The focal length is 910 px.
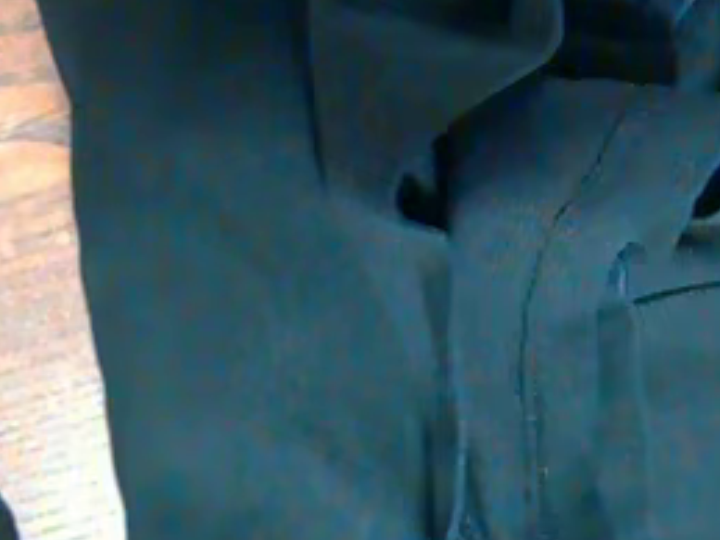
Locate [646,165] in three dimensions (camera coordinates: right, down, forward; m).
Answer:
(0.067, -0.024, 0.206)

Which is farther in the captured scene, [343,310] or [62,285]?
[62,285]

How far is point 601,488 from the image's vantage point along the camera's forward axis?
238 millimetres

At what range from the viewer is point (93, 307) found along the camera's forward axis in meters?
0.229

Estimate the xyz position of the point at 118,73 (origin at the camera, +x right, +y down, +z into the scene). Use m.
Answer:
(-0.058, -0.048, 0.220)

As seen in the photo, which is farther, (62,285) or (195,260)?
(62,285)

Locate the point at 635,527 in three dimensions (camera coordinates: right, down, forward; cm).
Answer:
(7.4, 6.8, 24.2)

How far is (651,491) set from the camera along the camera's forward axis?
0.805 feet

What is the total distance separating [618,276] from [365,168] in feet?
0.238

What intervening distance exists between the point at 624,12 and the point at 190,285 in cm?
12.9

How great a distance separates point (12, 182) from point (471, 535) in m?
0.150

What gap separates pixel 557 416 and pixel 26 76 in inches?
6.54

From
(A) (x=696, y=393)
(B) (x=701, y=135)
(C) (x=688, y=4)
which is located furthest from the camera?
(A) (x=696, y=393)

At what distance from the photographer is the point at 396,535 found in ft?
0.741

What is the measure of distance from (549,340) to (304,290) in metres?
0.062

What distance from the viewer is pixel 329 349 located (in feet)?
0.726

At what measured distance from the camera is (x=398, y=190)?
211 millimetres

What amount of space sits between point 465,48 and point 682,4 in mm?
62

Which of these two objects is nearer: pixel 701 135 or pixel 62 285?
pixel 701 135

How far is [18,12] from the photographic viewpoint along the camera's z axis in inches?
9.56

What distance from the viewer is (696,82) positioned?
218 mm

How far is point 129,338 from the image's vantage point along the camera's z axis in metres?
0.228

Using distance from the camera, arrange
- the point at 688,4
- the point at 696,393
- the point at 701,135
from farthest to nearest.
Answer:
1. the point at 696,393
2. the point at 688,4
3. the point at 701,135
